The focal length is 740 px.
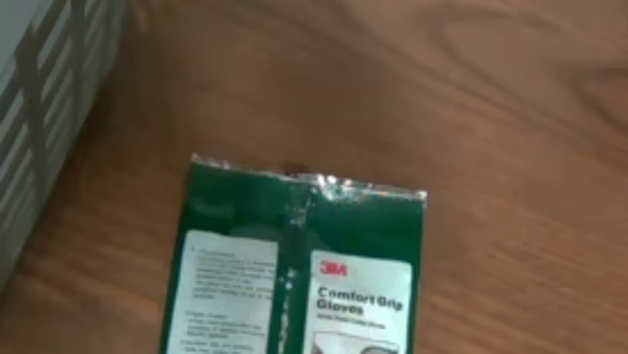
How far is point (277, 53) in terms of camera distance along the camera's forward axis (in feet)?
1.576

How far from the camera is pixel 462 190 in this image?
472 millimetres

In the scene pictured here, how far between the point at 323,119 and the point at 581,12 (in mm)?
232

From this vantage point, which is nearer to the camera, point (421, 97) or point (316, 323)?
point (316, 323)

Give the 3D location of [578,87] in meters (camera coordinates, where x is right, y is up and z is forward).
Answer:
(0.193, 0.065, 0.524)

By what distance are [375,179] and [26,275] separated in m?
0.204

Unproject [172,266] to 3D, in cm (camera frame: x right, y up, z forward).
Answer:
(-7.6, -4.9, 41.4)

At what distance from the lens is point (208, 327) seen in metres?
0.399

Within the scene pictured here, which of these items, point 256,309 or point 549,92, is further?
point 549,92

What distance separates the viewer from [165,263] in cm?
41.5

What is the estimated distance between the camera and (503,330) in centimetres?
44.2

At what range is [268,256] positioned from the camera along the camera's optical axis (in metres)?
0.420

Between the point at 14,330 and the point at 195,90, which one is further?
the point at 195,90

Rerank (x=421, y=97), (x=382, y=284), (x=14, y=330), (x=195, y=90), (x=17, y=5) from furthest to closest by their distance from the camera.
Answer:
(x=421, y=97)
(x=195, y=90)
(x=382, y=284)
(x=14, y=330)
(x=17, y=5)

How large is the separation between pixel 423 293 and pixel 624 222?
0.522 feet

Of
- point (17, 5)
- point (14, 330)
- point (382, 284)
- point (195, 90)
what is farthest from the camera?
point (195, 90)

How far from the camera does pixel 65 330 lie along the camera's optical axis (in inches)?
15.43

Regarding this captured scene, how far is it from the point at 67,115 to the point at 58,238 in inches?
4.17

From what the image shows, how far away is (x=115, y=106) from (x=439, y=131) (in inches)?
7.96

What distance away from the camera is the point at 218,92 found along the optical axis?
0.461 metres

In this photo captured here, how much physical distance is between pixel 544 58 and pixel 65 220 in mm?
340

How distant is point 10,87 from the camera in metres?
0.218

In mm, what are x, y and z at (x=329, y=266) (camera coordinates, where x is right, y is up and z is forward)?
(10, -51, 424)
